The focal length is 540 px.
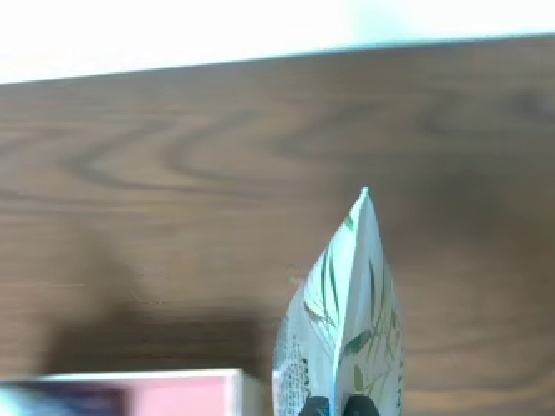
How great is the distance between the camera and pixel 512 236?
1.470 feet

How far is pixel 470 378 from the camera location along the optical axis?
40.8 cm

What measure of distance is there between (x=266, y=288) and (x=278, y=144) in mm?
139

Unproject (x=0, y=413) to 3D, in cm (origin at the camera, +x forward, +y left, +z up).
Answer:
(32.4, 15.9, -12.0)

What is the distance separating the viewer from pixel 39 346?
47.3 centimetres

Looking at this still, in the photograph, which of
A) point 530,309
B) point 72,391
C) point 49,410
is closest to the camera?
point 49,410

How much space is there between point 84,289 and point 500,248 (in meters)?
0.36

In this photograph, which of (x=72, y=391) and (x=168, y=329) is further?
(x=168, y=329)

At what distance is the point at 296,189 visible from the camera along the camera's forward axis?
0.50 meters

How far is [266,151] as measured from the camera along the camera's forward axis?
1.692 ft

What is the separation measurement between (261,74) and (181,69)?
82 millimetres

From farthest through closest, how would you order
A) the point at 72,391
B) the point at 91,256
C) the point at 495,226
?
1. the point at 91,256
2. the point at 495,226
3. the point at 72,391

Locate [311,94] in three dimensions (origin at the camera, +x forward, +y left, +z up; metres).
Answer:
(0.533, -0.035, 0.110)

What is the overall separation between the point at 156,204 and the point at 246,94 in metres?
0.14

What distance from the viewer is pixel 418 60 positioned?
0.53m

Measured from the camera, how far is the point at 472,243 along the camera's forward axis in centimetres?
45.1

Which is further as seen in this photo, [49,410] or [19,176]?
[19,176]

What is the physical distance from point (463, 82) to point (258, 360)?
32.2 cm

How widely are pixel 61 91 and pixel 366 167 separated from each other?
0.32m

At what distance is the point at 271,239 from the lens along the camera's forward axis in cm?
48.0

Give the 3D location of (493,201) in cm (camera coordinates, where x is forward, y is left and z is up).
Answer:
(46.3, -19.2, 0.6)

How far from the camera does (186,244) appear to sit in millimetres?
490

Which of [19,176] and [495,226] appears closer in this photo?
[495,226]
